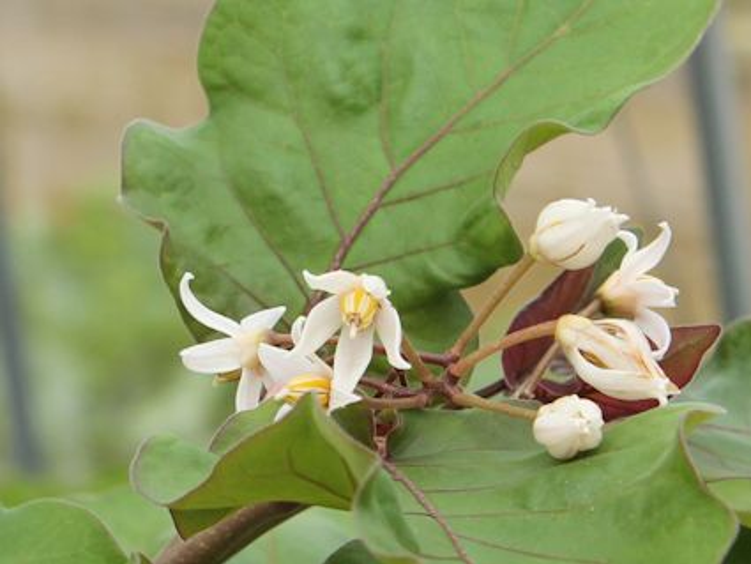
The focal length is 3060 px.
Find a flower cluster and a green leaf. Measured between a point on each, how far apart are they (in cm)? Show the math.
Flower cluster: at (368, 317), depth ≈ 51.4 cm
Green leaf: at (255, 467), depth ≈ 48.1 cm
Difference across the image ≈ 2.9 cm
Depth difference = 51.4 − 48.1 = 3.3 cm
Distance = √(difference across the image² + depth difference²) = √(2.9² + 3.3²) = 4.4 cm
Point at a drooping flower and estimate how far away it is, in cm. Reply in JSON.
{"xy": [230, 345], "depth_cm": 52.8}
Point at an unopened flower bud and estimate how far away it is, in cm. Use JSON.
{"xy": [575, 232], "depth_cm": 53.1}
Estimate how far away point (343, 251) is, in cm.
56.3
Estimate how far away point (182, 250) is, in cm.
56.2
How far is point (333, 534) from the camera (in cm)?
68.5
